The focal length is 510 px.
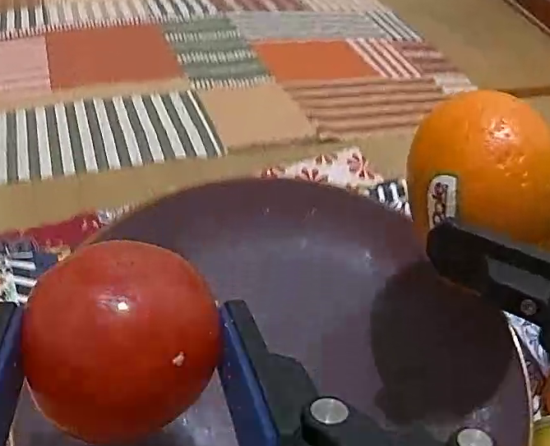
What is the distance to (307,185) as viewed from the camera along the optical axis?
0.24 m

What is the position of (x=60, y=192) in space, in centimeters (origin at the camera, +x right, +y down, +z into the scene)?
(-21.6, -3.0, 48.0)

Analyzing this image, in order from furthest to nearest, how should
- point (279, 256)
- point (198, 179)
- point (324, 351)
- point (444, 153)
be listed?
point (198, 179) → point (279, 256) → point (324, 351) → point (444, 153)

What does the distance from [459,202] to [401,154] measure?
20.19 inches

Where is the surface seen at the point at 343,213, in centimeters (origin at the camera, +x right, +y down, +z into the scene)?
(3.2, -0.4, 23.4)

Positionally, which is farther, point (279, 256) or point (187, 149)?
point (187, 149)

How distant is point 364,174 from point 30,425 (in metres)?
0.51

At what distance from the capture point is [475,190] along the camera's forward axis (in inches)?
5.52

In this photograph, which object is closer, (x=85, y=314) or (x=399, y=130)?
(x=85, y=314)

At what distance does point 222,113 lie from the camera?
617 mm

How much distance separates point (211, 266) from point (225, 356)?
0.10 m

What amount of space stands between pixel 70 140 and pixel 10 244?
0.519 feet

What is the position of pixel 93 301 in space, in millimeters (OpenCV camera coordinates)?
(-36, 16, 97)

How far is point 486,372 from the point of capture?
193 millimetres

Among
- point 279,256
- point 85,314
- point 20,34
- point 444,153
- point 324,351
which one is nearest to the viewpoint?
point 85,314

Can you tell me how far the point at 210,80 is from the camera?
0.67m

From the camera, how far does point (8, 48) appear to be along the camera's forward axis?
64.0 cm

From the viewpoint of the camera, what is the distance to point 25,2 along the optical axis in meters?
0.75

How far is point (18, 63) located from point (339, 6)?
24.43 inches

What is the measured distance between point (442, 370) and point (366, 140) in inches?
18.80

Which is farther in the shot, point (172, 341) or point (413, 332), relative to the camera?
point (413, 332)

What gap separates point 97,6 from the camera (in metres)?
0.77

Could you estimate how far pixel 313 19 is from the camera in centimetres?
86.5
